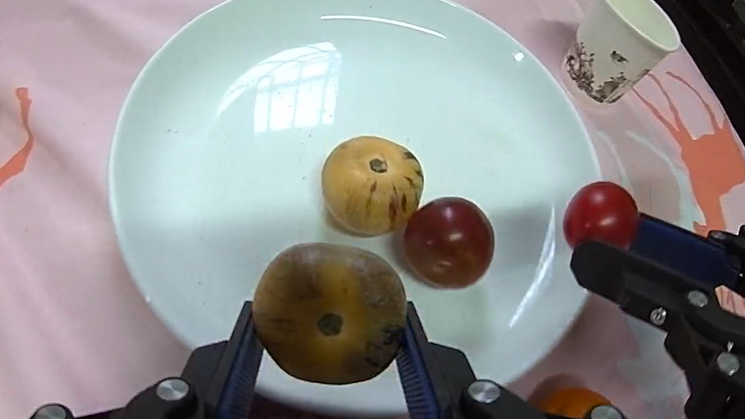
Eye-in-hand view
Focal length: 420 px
If the photo is revealed on screen with an upward wipe, which of the brown fruit near (330, 311) or the dark red fruit near (448, 241) shows up first?
[a] the brown fruit
[b] the dark red fruit
Answer: [a] the brown fruit
In a Cartesian frame with y pointing up over the image, would subtracting the y of the dark red fruit near (448, 241) from the y of the brown fruit near (330, 311) give a positive or negative number?
[a] negative
[b] positive
Answer: [a] negative
Which way, rightward or leftward in the camera's view, must the brown fruit near (330, 311) be slid to knock into the dark red fruit near (448, 241)?
[a] rightward
[b] leftward
Answer: [a] rightward
